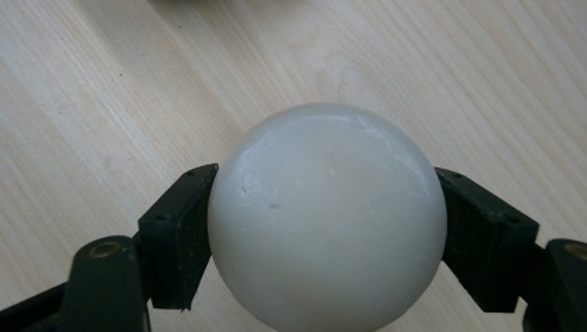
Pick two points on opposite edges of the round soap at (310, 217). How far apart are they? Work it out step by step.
True size ≈ 6.2 cm
Edge pixels: (209, 217), (445, 217)
Apparent size = 445 − 209 = 236 px
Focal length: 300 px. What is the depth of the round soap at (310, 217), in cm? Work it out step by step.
Distance from the camera = focal length × true size / apparent size = 300 × 6.2 / 236 = 7.9 cm
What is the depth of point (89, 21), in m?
0.168
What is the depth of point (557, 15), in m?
0.182
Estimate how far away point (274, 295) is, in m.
0.076
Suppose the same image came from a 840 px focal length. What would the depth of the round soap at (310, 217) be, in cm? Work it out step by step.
Distance from the camera = focal length × true size / apparent size = 840 × 6.2 / 236 = 22.1 cm
